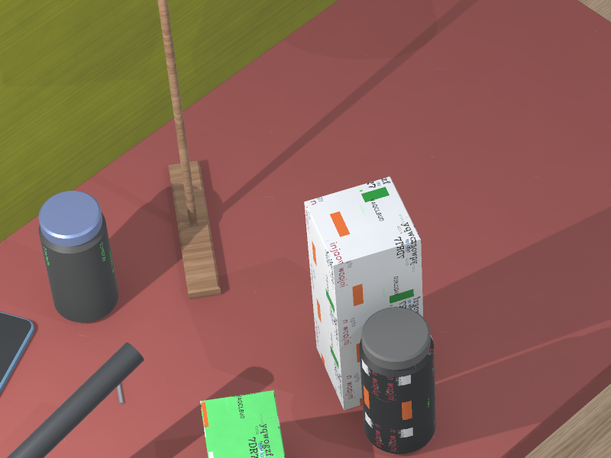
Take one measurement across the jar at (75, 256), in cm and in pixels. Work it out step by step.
Real span ≈ 5.9 cm
Endpoints: (45, 262), (110, 250)
Span in the image = √((110 - 45)² + (262 - 250)²) = 66 px
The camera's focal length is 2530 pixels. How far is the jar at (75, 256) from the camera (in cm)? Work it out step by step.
Distance = focal length · real span / span in the image = 2530 · 5.9 / 66 = 226.2 cm
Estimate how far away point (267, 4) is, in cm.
284.4
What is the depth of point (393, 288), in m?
2.139
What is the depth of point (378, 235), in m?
2.106
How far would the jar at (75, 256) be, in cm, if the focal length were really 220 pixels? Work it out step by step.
Distance = focal length · real span / span in the image = 220 · 5.9 / 66 = 19.7 cm
